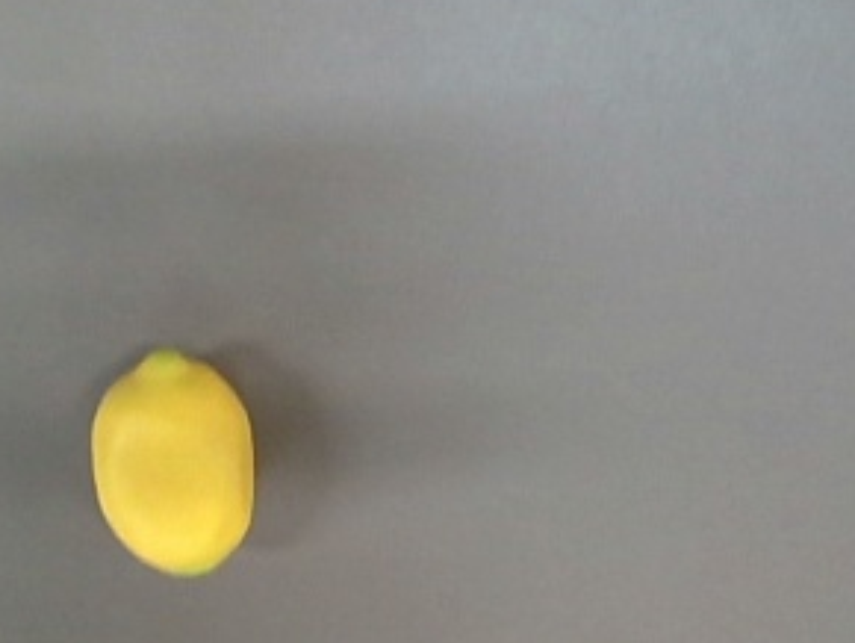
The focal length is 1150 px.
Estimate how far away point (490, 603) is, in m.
0.511
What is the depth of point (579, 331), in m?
0.475
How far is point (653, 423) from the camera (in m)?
0.488
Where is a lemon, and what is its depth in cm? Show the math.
Pixel: (172, 435)
Edge pixels: (172, 352), (172, 573)
Size in the image = 573 - 352 = 221 px
Physical size ≈ 8.6 cm
Distance = focal length × physical size / size in the image = 1150 × 8.6 / 221 = 44.8 cm
